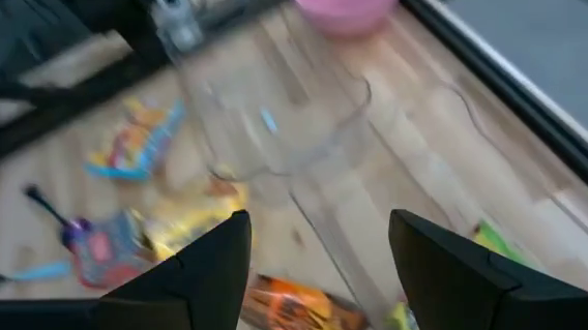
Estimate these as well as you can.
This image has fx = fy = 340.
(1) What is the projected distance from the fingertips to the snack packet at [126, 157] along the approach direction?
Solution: Roughly 0.328 m ahead of the tips.
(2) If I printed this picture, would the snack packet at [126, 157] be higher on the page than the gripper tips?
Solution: Yes.
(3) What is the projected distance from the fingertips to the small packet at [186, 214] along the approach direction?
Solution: Roughly 0.241 m ahead of the tips.
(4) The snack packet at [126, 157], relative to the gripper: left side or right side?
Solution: I'm going with left.
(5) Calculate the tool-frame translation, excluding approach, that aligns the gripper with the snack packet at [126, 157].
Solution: Go 0.237 m left and 0.081 m down.
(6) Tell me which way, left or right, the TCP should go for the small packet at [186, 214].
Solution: Left, that's it.
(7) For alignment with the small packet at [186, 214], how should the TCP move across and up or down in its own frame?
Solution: Shift 0.134 m left and 0.121 m down.
